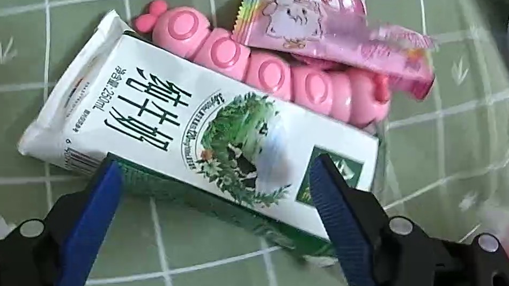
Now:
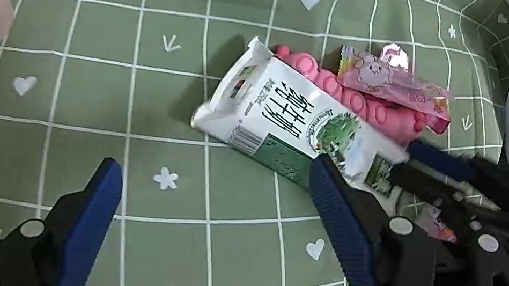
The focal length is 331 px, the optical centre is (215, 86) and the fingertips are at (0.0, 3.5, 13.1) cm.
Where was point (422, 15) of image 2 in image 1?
out of view
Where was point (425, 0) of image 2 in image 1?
out of view
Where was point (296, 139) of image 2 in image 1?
[162, 152]
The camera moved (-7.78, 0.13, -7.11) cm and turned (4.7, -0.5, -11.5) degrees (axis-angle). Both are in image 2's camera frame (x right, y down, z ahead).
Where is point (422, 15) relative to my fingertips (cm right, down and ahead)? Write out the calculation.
Same point in image 1: out of view, so can't triangulate
Depth by eye ≈ 26.4 cm
Right of the camera ≈ 19.7 cm
Down from the camera ≈ -6.7 cm
Offset = (right, down, depth) - fingertips = (19.7, -6.7, 26.4) - (0.0, 3.5, 13.1) = (19.7, -10.2, 13.3) cm
Between the fingers? no
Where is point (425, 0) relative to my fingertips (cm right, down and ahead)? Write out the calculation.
Same point in image 1: out of view, so can't triangulate
Depth by eye ≈ 26.5 cm
Right of the camera ≈ 20.2 cm
Down from the camera ≈ -8.3 cm
Offset = (right, down, depth) - fingertips = (20.2, -8.3, 26.5) - (0.0, 3.5, 13.1) = (20.2, -11.8, 13.4) cm
Between the fingers? no
